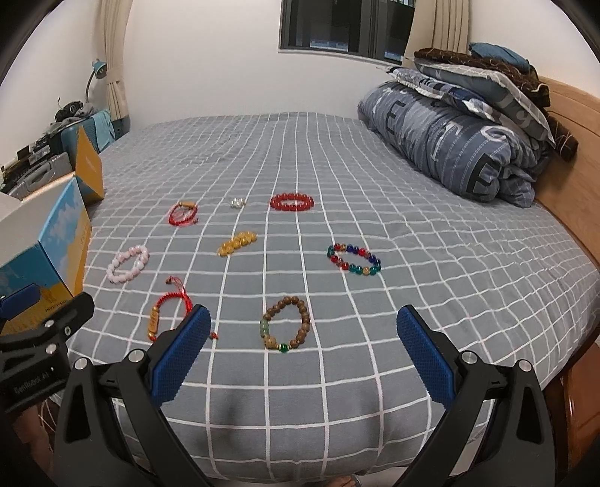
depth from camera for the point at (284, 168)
63.0 cm
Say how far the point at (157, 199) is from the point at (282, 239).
32.4 cm
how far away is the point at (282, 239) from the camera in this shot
33.7 cm
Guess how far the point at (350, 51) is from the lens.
102.7 cm
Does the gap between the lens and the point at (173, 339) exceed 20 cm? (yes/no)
no
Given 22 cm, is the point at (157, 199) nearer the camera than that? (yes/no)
no
